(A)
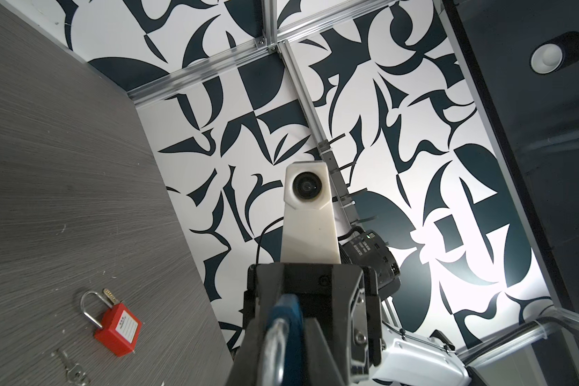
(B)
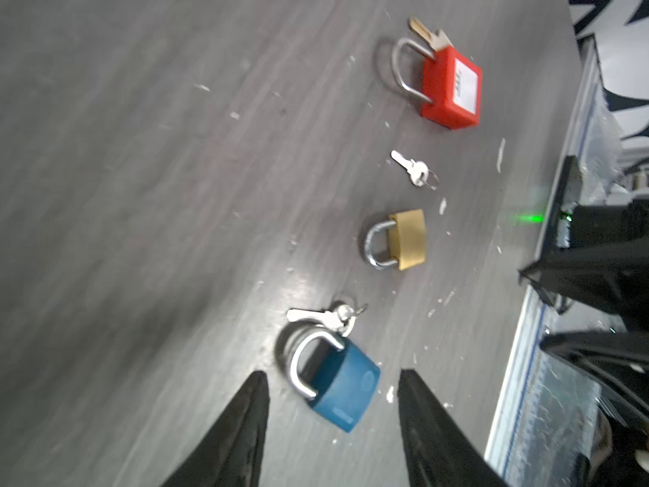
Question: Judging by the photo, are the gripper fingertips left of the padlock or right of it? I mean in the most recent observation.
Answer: left

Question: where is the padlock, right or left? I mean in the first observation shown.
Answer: left

